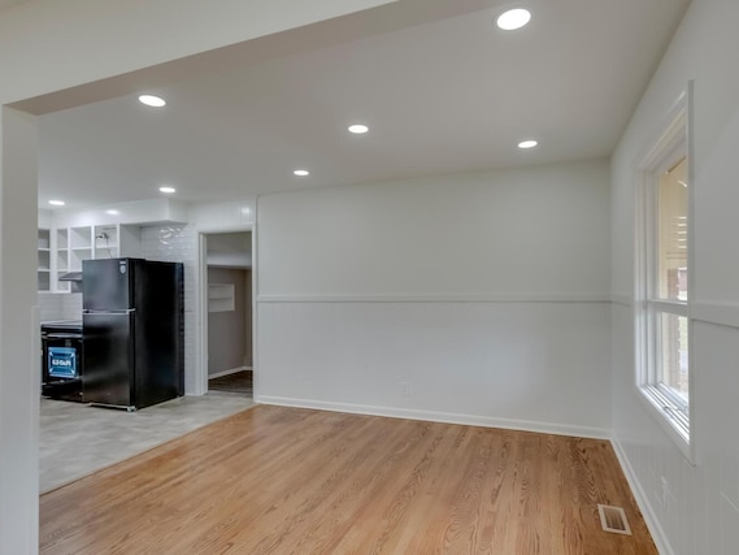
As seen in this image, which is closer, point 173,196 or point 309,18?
point 309,18

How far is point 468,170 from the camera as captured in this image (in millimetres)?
3809

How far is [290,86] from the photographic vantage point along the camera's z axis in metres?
2.19

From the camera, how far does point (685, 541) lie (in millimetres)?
1590

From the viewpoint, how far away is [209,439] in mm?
3608

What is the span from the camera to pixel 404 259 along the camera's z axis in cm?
411

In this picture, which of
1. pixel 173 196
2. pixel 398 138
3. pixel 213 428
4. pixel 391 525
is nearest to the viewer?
pixel 391 525

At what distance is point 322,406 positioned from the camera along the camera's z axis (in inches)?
175

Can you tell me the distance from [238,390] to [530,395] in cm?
363

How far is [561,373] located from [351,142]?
8.62 ft

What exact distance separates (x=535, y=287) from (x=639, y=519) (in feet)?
6.17

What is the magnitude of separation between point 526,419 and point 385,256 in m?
2.02

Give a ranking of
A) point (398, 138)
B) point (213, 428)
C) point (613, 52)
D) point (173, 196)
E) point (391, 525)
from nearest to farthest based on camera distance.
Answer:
point (613, 52) → point (391, 525) → point (398, 138) → point (213, 428) → point (173, 196)

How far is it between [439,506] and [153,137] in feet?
10.1

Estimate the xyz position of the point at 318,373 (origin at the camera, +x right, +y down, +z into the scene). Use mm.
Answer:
(-542, 1038, 4479)

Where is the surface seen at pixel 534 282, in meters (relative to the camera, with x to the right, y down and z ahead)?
(1.48, 0.05, 3.64)

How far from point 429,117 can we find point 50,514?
10.7 ft

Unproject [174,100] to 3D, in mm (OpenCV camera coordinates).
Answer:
(-1092, -994, 2364)

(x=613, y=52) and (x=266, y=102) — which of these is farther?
(x=266, y=102)

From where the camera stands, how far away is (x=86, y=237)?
579 centimetres

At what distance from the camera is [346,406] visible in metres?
4.33

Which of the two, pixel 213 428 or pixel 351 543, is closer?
pixel 351 543

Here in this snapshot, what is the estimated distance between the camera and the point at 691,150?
1.45 metres
